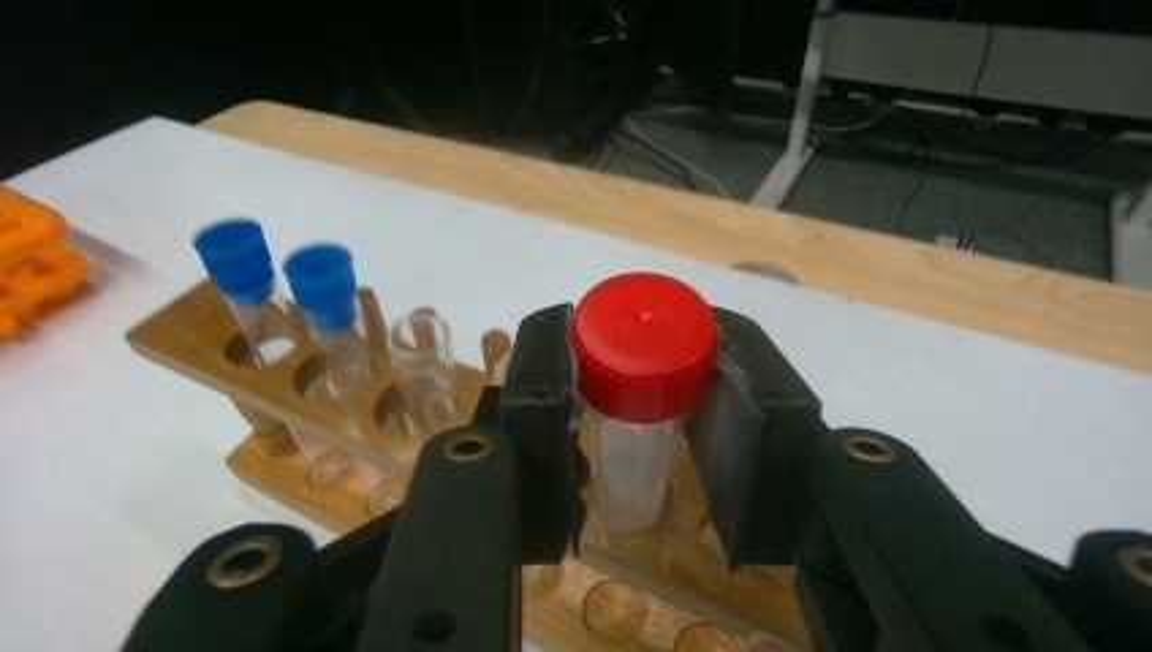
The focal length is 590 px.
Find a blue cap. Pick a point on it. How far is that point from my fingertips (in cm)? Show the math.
Where the fingertips would meet: at (621, 360), depth ≈ 11.2 cm
Blue cap: at (319, 267), depth ≈ 14.5 cm
Forward = object depth − fingertip depth = 14.5 − 11.2 = 3.3 cm
Right of the fingertips ≈ -7.2 cm
Down from the fingertips ≈ -2.1 cm
Total distance = √(forward² + right² + down²) = √(3.3² + (-7.2)² + (-2.1)²) = 8.2 cm
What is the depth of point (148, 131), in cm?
51.2
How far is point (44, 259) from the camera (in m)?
0.331
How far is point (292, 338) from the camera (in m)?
0.175
